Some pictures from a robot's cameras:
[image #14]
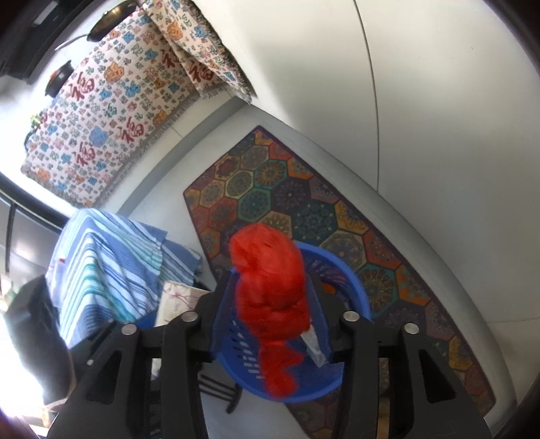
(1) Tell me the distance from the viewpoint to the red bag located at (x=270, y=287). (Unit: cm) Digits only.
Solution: 10.7
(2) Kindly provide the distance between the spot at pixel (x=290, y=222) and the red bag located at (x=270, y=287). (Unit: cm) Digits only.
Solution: 51.2
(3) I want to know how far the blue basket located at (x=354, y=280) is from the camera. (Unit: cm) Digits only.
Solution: 25.1
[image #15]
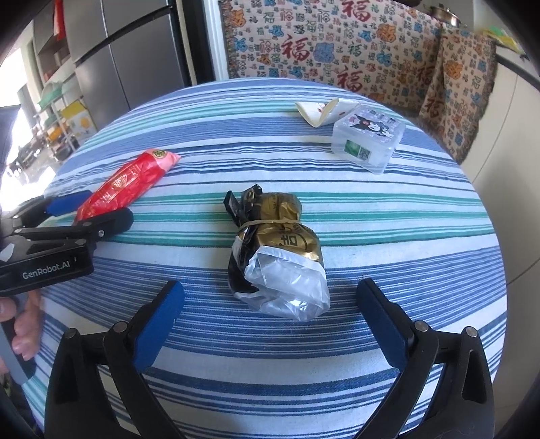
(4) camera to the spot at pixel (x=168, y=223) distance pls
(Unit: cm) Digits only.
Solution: 14.6
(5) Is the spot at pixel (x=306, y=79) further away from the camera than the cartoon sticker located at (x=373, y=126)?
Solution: Yes
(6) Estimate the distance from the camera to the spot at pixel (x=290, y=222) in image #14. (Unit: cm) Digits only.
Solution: 61.3
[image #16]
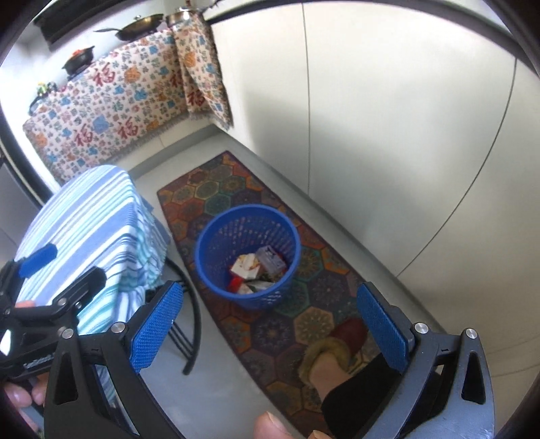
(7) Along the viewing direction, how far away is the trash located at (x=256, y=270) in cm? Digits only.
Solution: 59.5
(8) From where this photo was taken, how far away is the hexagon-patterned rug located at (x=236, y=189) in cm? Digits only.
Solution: 94.0
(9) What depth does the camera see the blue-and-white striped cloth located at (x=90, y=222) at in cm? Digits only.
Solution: 30.2
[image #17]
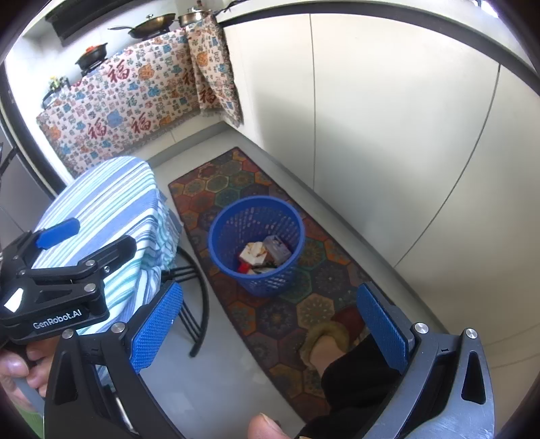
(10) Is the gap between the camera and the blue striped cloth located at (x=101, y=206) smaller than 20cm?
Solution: No
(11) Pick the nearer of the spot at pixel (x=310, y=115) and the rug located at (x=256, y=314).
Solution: spot at pixel (x=310, y=115)
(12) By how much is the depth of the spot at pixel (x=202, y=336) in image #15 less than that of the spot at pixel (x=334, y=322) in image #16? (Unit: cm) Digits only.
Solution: 47.1
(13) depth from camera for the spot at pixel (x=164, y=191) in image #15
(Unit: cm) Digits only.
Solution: 16.5
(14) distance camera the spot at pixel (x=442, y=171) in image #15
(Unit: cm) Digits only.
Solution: 16.5
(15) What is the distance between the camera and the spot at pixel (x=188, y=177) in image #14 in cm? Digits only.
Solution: 93.5
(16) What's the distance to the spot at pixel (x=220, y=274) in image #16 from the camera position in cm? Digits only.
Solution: 59.1
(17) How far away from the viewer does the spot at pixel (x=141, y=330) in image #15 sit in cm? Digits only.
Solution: 6.5
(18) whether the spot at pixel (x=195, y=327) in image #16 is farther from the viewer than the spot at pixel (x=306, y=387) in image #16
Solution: Yes
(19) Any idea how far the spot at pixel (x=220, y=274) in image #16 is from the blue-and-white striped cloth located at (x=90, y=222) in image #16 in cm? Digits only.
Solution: 39.0
